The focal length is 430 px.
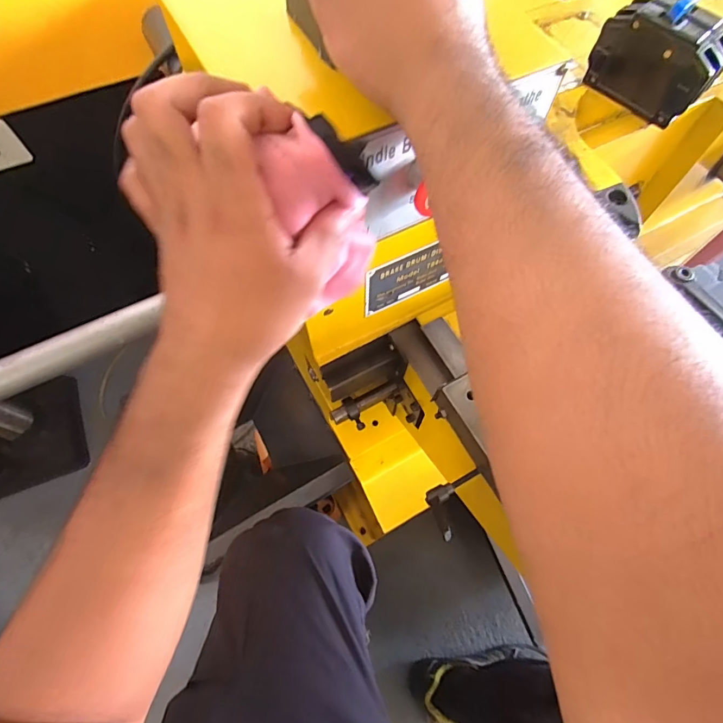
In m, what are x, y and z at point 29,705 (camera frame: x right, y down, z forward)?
(-0.167, 0.173, 0.221)

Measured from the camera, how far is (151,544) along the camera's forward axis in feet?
0.78

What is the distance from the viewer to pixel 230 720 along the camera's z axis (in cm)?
39.6

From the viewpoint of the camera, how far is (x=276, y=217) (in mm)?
222

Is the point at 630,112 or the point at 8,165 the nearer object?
the point at 630,112

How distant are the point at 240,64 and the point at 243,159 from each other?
216 mm

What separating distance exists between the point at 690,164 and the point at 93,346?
0.59 m

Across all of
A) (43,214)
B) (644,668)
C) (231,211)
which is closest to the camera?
(644,668)

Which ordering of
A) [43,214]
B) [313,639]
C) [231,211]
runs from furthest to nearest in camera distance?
[43,214], [313,639], [231,211]

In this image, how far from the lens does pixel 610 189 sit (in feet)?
1.03

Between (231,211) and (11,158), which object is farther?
(11,158)

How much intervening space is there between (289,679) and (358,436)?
0.940ft

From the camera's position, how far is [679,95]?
1.101ft

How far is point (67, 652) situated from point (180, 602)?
5.8 cm

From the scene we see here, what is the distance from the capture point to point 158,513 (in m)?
0.23

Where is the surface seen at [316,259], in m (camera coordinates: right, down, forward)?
(-0.025, -0.057, 0.239)

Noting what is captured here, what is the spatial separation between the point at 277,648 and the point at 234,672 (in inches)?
1.76

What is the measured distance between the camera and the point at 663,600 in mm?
99

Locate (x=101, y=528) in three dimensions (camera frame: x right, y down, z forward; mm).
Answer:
(-140, 90, 235)

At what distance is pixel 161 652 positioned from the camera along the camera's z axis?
0.881ft

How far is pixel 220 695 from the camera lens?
415 millimetres

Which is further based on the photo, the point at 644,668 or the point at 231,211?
the point at 231,211

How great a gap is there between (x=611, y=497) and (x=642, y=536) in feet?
0.04
